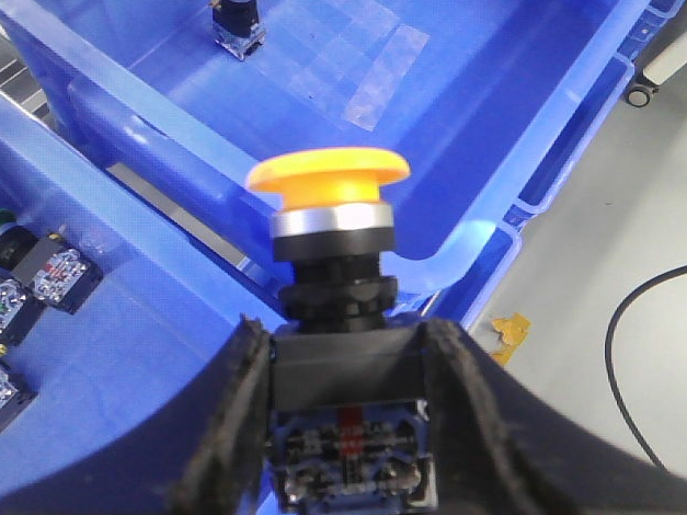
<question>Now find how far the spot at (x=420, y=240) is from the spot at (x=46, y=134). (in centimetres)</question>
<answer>roughly 26.8 centimetres</answer>
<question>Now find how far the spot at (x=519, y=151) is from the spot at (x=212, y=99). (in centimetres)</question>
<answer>roughly 27.8 centimetres</answer>
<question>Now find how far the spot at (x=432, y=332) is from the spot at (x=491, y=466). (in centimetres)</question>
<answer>roughly 3.1 centimetres</answer>
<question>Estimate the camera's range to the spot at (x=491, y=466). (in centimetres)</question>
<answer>roughly 7.3 centimetres</answer>
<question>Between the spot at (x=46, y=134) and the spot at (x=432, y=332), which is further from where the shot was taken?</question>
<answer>the spot at (x=46, y=134)</answer>
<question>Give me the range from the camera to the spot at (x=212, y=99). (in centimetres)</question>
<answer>roughly 44.4 centimetres</answer>
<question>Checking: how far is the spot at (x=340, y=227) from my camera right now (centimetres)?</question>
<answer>roughly 10.3 centimetres</answer>
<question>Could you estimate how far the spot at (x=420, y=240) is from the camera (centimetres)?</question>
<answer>roughly 42.1 centimetres</answer>
